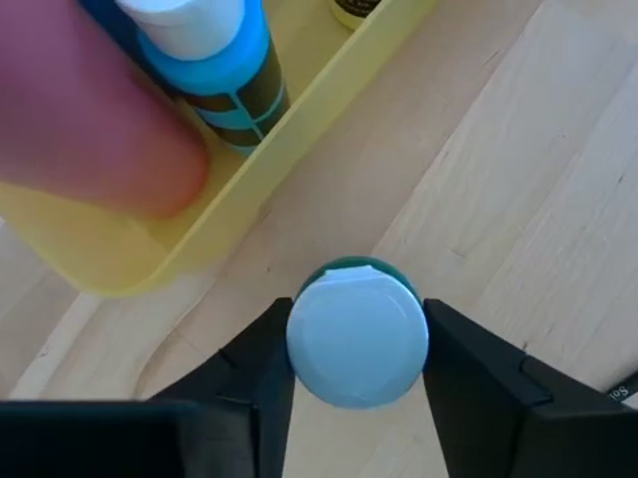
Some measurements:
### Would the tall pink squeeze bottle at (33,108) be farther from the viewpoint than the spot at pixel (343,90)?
no

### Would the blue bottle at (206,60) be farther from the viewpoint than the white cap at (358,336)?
yes

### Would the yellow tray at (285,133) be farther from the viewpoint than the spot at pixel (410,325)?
yes

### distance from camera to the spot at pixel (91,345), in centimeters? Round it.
18

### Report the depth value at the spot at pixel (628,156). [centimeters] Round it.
18

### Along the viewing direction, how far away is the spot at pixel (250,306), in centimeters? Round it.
18

